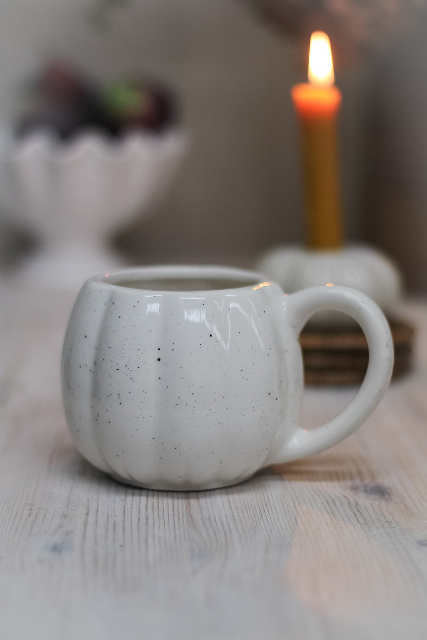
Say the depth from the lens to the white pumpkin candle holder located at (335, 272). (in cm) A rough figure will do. 58
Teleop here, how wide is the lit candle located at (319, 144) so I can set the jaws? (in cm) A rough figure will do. 2
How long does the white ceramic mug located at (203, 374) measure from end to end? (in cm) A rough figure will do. 14
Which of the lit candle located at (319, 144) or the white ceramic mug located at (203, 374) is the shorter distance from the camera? white ceramic mug
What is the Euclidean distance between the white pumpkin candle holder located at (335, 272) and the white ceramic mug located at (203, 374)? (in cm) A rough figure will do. 18
